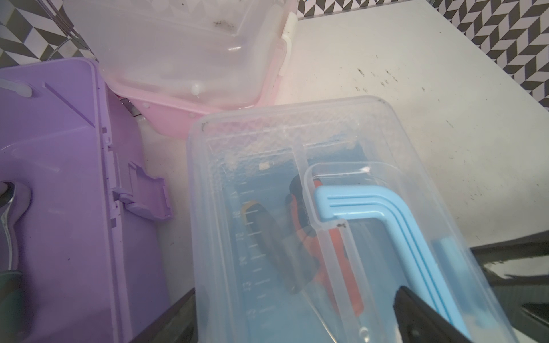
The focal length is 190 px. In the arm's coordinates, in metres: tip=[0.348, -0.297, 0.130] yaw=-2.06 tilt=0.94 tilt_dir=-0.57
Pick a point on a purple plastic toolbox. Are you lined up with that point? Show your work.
Purple plastic toolbox: at (71, 149)
Going straight down, the gripper lands at: (273, 286)
Error right in the picture ≈ -0.251 m
Error up in the picture ≈ 0.139 m
Picture right, in the arm's axes = (cos(yaw), sin(yaw)) = (cos(-2.06), sin(-2.06)) = (-0.470, -0.883)
Picture up, in the arm's axes = (-sin(yaw), cos(yaw)) = (0.883, -0.470)
Move = error right × picture right + error up × picture up = -0.251 × (-0.470, -0.883) + 0.139 × (0.883, -0.470) = (0.241, 0.156) m
Target = tip + move = (0.348, -0.297) + (0.241, 0.156) = (0.589, -0.141) m
Length of the move = √(0.241² + 0.156²) = 0.287 m
Lined up (within 0.02 m)? 0.287 ≥ 0.02, so no
